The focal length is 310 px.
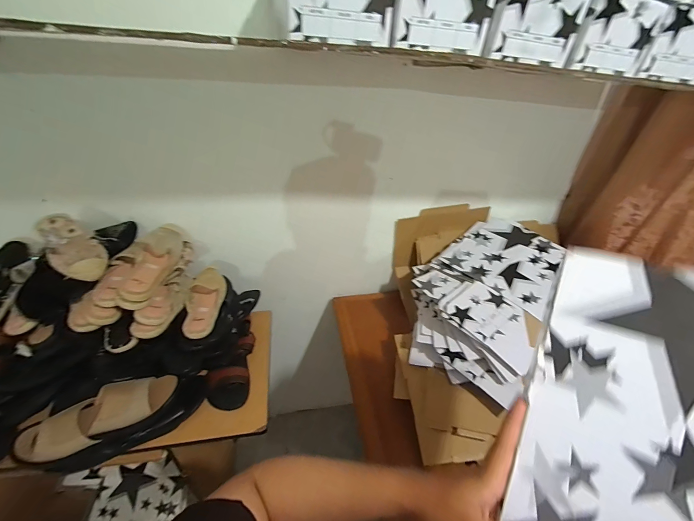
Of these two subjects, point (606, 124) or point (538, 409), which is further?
point (606, 124)

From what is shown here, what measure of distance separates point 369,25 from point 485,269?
615mm

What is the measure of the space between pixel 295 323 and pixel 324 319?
601 millimetres

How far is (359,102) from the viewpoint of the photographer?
2.420 ft

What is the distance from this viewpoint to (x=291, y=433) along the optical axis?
1.348 meters

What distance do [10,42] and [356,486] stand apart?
93.8cm

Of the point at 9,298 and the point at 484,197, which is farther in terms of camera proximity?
the point at 484,197

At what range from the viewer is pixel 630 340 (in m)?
0.282

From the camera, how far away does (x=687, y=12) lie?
19.12 inches

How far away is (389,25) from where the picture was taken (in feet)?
1.420

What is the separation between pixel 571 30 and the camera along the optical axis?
478 mm

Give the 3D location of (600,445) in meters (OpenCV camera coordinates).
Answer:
(0.211, 0.154, 0.258)

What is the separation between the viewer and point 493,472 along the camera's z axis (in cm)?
27.2

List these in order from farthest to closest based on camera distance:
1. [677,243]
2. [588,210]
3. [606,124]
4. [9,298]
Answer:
[588,210]
[606,124]
[677,243]
[9,298]

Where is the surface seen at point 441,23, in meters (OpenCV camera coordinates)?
(0.133, -0.334, 0.437)

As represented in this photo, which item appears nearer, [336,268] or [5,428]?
[5,428]

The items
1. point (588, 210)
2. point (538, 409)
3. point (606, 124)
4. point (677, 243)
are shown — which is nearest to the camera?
point (538, 409)

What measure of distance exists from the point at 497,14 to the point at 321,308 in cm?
89.8

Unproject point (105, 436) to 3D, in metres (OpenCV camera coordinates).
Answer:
(-0.480, 0.351, 0.617)

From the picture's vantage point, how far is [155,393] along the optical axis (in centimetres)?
66.2

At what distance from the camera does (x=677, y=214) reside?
0.720 meters

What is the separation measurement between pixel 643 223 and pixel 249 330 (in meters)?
1.116

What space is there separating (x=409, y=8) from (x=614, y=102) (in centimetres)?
75.3
